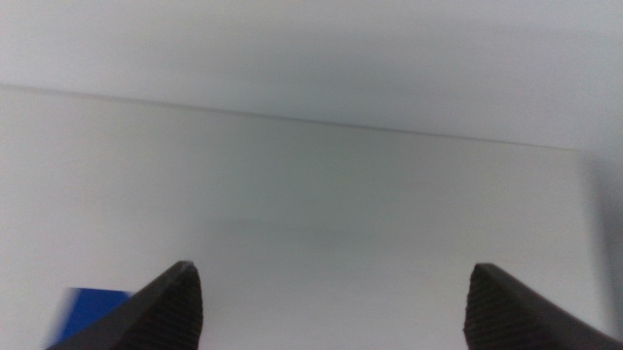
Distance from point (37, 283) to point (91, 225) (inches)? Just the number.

3.4

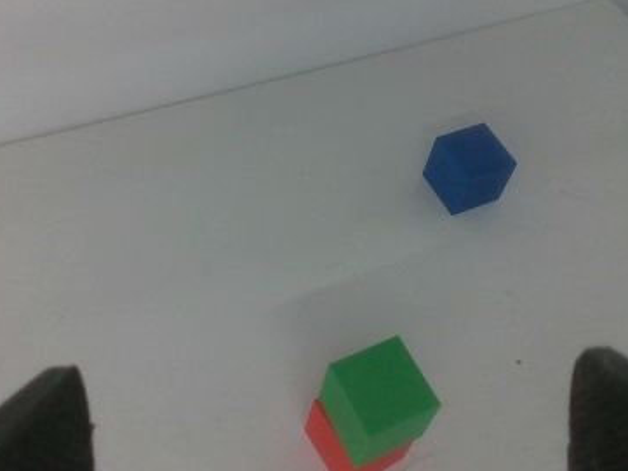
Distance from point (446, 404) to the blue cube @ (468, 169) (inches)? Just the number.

7.4

